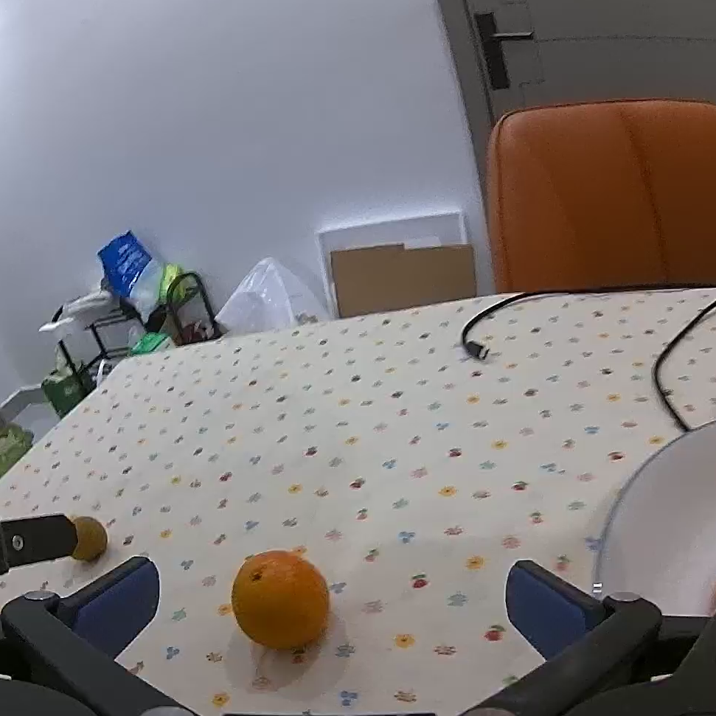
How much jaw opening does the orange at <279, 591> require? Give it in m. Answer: 0.040 m
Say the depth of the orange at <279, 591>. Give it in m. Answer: 0.210 m
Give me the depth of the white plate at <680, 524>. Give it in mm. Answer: 190 mm
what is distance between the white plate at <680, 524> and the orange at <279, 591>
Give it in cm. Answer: 16.6 cm
